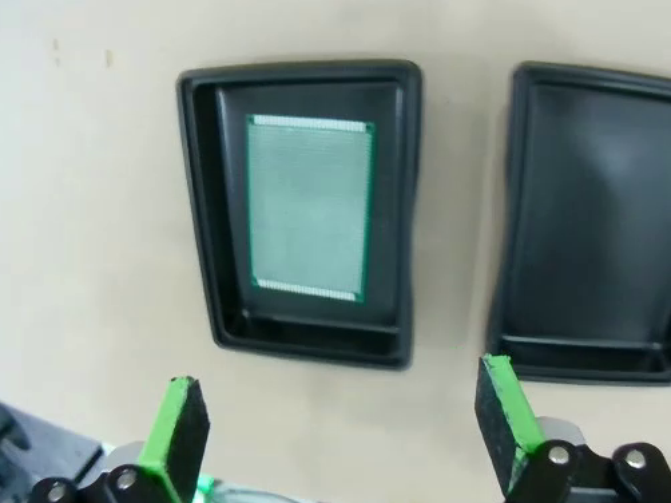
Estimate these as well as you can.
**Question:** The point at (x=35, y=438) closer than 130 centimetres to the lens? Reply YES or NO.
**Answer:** NO

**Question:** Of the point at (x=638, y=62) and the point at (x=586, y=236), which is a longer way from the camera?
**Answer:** The point at (x=586, y=236)

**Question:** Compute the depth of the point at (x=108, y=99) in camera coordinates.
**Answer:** 30.7 centimetres

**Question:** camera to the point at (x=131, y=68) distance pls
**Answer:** 29.4 centimetres

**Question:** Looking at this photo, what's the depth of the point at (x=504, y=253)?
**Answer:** 25.2 centimetres

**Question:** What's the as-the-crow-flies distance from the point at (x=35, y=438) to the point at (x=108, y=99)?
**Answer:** 279.1 centimetres

